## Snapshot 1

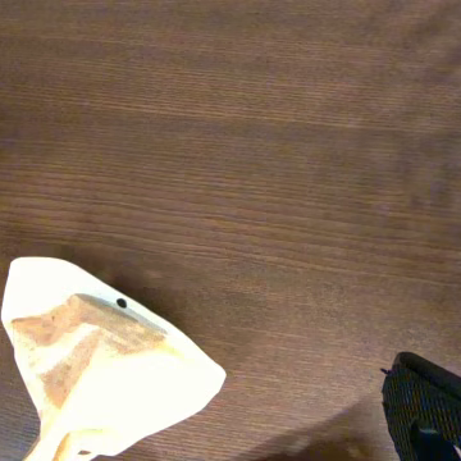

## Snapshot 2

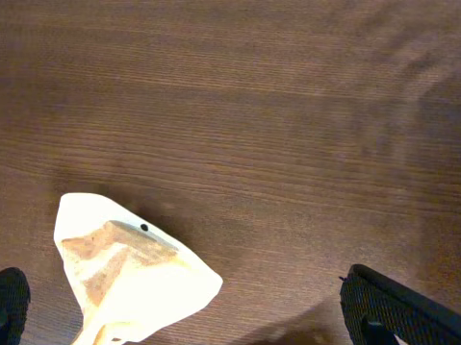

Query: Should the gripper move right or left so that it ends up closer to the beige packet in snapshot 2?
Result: left
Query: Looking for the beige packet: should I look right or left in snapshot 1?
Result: left
